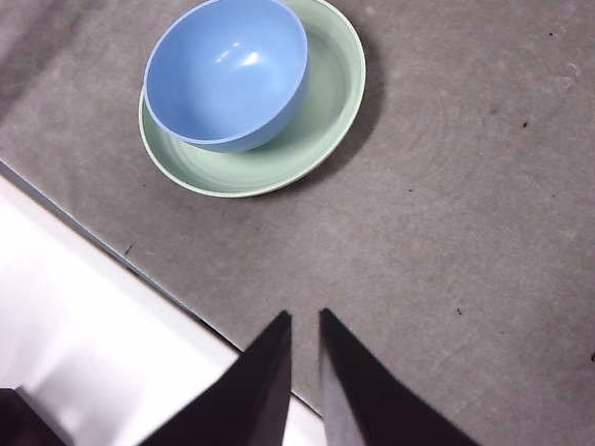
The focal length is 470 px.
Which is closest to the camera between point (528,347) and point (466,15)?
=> point (528,347)
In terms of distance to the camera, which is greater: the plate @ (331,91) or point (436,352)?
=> the plate @ (331,91)
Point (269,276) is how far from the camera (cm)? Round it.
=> roughly 36 cm
